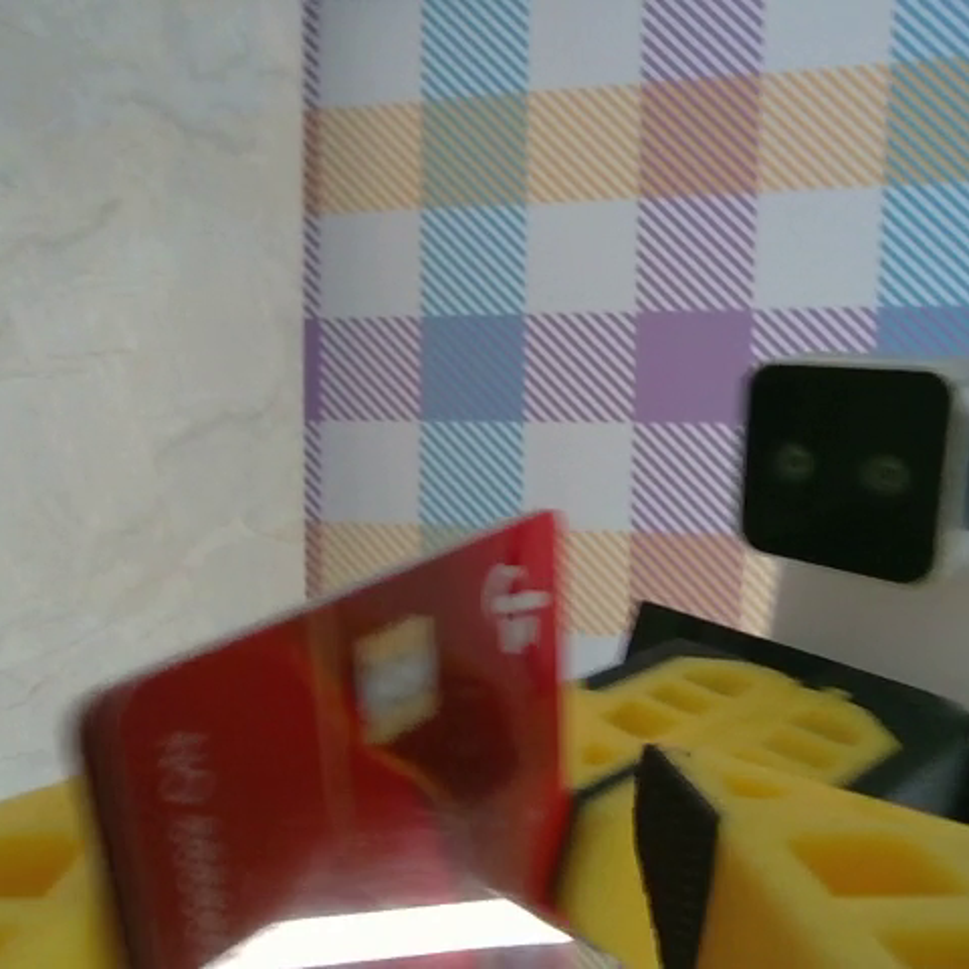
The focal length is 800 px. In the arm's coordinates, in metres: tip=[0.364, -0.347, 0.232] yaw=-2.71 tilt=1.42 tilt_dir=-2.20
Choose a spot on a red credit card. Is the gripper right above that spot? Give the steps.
Red credit card: at (348, 758)
Spot straight below the gripper: (435, 786)
Offset right in the image ≈ -0.024 m
Offset up in the image ≈ 0.010 m
Image right, in the arm's axes = (cos(yaw), sin(yaw)) = (cos(-2.71), sin(-2.71)) = (-0.908, -0.418)
Image up, in the arm's axes = (-sin(yaw), cos(yaw)) = (0.418, -0.908)
Move = offset right × image right + offset up × image up = -0.024 × (-0.908, -0.418) + 0.010 × (0.418, -0.908) = (0.026, 0.001) m
Target = tip + move = (0.364, -0.347) + (0.026, 0.001) = (0.390, -0.346) m
Distance to move = √(0.026² + 0.001²) = 0.026 m
Lined up (within 0.02 m)? 0.026 ≥ 0.02, so no
